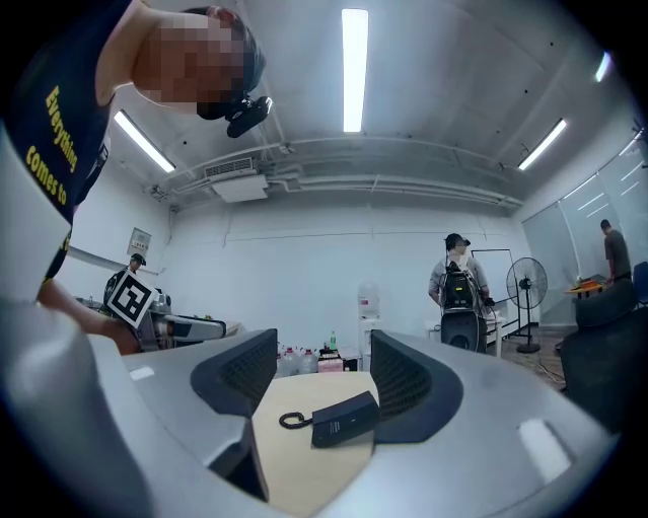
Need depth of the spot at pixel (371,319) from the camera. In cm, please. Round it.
182 cm

